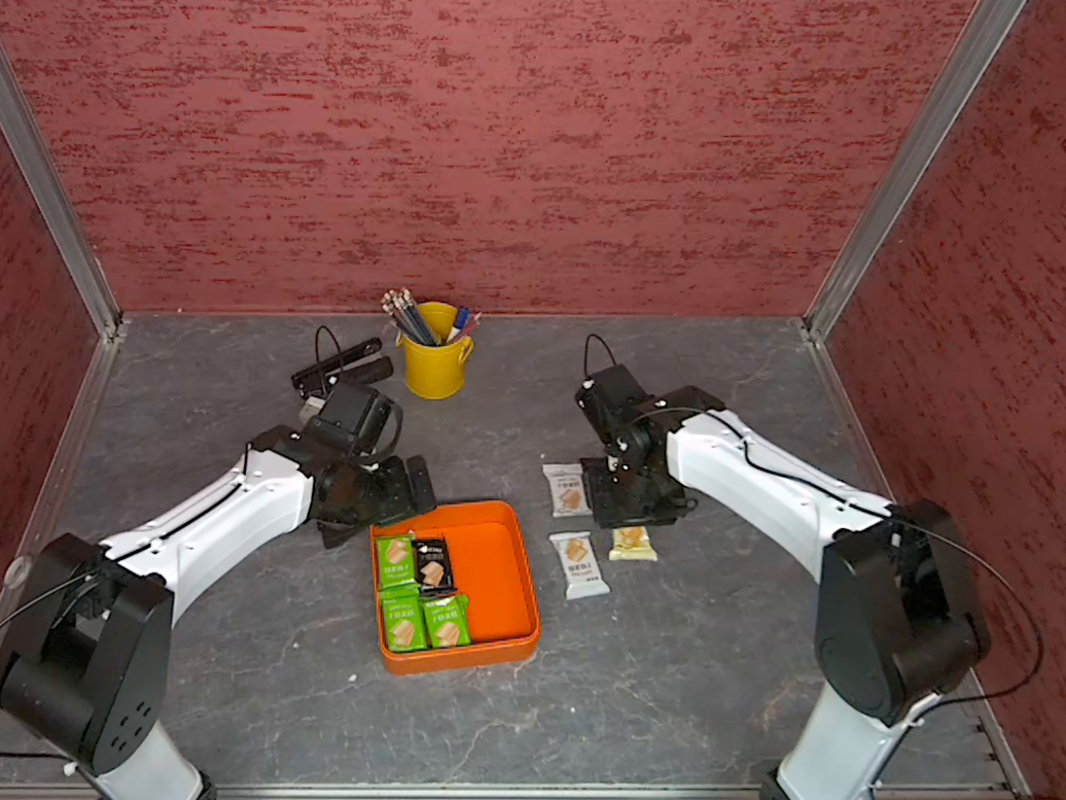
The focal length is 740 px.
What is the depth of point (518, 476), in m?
1.048
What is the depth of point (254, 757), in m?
0.813
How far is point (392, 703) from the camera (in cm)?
84.8
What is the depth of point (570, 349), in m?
1.205
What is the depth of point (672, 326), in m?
1.242
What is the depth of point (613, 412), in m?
0.742
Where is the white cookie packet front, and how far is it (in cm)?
(575, 559), 94.8 cm
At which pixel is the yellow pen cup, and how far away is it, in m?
(433, 372), 1.106 m
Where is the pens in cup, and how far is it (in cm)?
(402, 310), 101.8 cm
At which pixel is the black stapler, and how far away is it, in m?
(364, 362), 1.146 m
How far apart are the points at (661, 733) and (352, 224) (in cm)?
79.3
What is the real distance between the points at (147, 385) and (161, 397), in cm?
4.2
